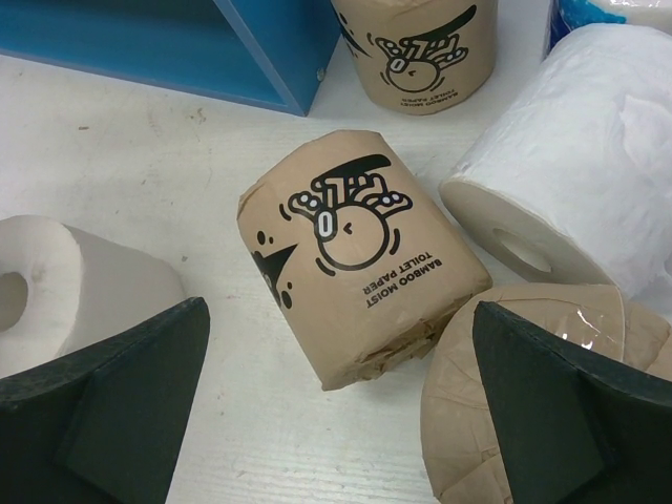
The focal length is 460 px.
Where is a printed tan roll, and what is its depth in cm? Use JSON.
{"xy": [372, 268], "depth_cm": 21.3}
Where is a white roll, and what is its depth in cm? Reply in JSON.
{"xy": [579, 191], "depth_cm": 18.9}
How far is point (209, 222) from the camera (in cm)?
36.3
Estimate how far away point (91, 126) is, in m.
0.425
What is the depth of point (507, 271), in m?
0.292
